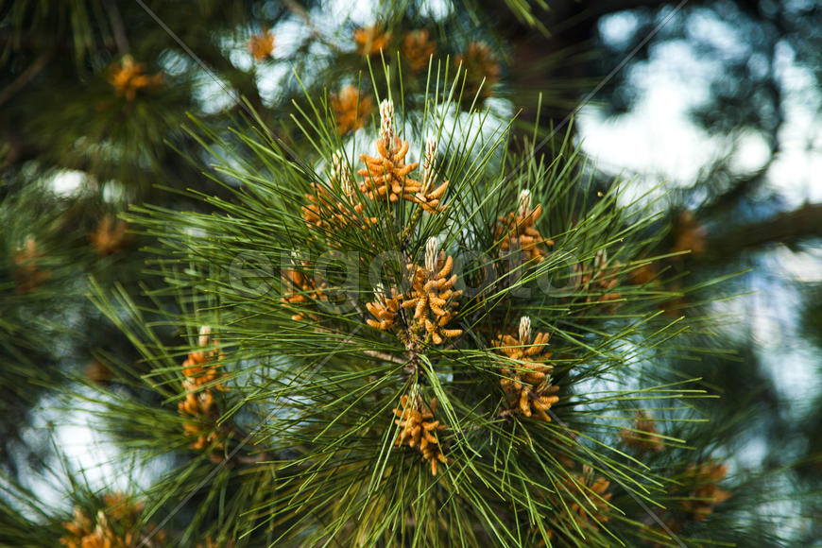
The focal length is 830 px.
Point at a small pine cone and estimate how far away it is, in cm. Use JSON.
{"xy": [527, 371], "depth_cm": 37.5}
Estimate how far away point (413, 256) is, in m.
0.407
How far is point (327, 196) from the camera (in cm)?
39.3
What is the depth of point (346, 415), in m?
0.439
